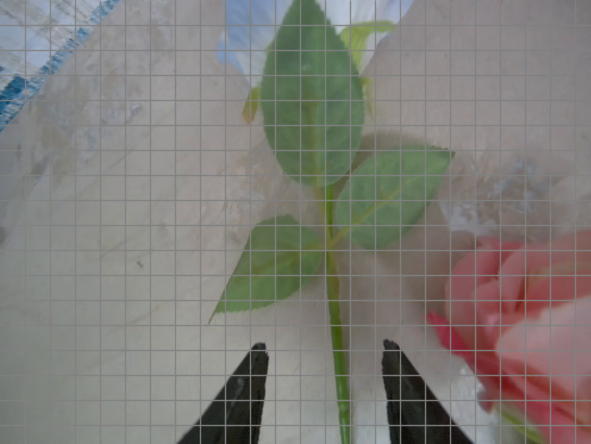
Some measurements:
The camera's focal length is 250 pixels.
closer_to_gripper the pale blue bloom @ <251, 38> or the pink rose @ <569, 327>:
the pink rose
